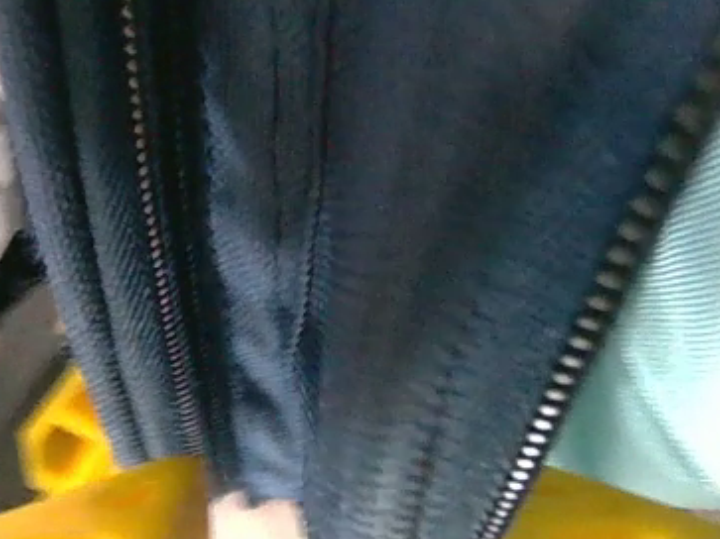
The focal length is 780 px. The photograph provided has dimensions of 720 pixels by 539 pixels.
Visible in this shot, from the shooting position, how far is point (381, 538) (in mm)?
70

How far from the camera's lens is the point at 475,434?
6.2cm

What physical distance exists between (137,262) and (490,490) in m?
0.040

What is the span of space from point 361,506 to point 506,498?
1.3 centimetres

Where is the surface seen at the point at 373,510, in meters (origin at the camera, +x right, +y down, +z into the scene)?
(0.001, 0.021, 0.069)

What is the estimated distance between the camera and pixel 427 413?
63mm

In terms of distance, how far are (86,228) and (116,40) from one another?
20 millimetres

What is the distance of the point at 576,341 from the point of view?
0.185 ft

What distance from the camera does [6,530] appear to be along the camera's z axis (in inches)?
2.89

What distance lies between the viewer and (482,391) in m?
0.060

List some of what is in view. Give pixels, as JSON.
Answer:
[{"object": "backpack", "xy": [342, 119]}]

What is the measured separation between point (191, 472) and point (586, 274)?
0.183 ft

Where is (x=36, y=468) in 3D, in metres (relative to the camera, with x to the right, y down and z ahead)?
(-0.070, 0.043, 0.169)

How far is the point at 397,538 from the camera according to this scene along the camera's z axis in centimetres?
6.9

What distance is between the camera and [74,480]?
0.165 meters
